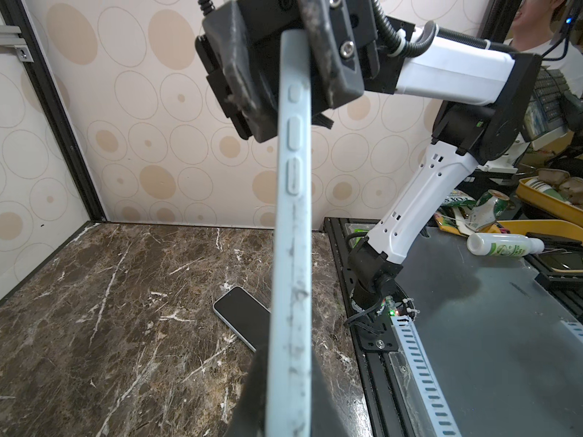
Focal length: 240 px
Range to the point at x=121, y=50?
around 549 millimeters
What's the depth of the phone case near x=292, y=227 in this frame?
around 69 millimeters
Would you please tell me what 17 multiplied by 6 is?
17 multiplied by 6 is 102.
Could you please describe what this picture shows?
A black and white robot arm works beside a dark marble-patterned surface with a phone-like object lying on it, while a gripper holds a slim light blue object close to the camera.
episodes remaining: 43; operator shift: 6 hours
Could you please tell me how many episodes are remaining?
43 episodes
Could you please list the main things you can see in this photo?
Robot arm, gripper, light blue object, phone-like object, marble-patterned surface, white bottle, circle-patterned wall
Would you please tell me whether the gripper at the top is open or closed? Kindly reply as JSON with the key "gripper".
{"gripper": "closed"}
